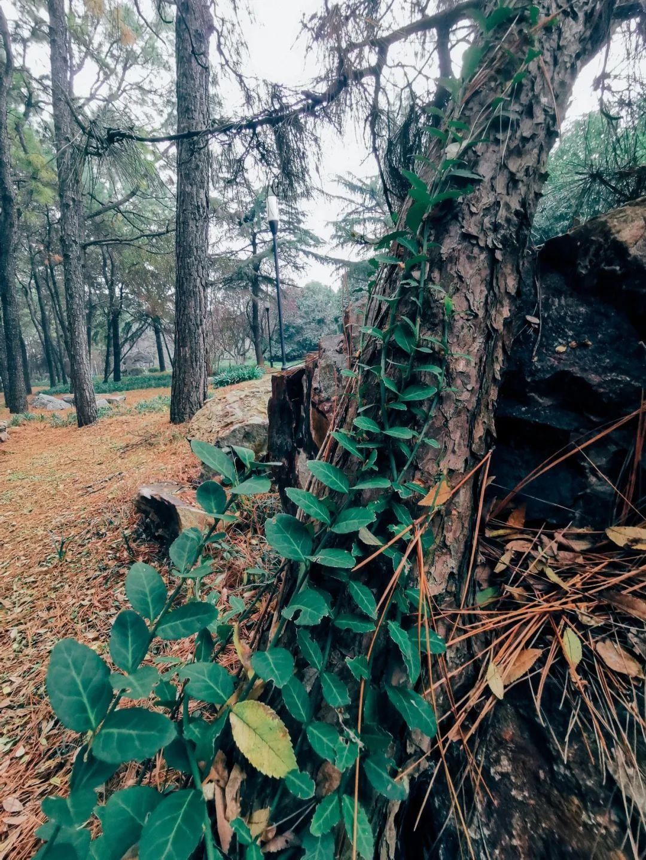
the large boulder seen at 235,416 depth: 3.28 m.
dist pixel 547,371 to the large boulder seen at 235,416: 2.23 m.
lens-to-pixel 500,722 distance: 1.32 m.
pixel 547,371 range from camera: 1.60 m.
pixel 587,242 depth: 1.61 m.
